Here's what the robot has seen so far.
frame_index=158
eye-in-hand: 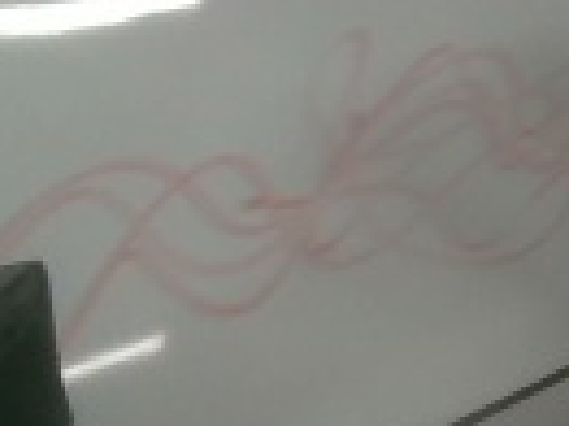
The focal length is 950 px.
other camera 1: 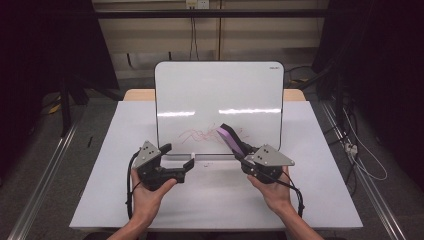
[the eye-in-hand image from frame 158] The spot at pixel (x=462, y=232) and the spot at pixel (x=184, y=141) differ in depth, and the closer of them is the spot at pixel (x=184, y=141).
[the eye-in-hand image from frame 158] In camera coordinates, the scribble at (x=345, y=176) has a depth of 0.231 m.
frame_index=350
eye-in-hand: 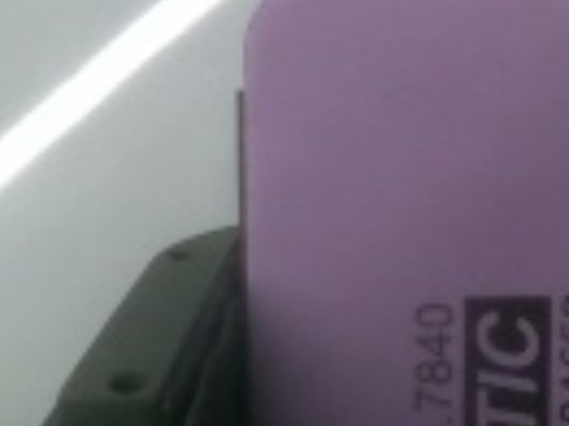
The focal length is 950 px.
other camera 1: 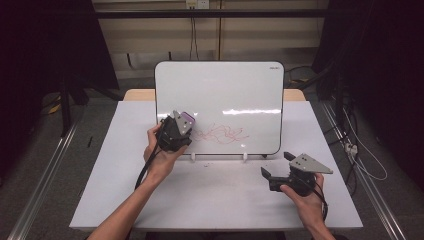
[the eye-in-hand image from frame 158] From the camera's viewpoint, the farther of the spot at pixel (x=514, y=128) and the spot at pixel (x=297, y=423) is the spot at pixel (x=514, y=128).
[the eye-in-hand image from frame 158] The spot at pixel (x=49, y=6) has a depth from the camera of 0.200 m.
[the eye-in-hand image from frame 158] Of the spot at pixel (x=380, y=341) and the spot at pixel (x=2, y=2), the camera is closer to the spot at pixel (x=2, y=2).
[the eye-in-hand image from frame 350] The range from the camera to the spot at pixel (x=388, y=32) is 0.082 m.
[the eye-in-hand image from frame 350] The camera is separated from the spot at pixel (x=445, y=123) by 0.081 m.
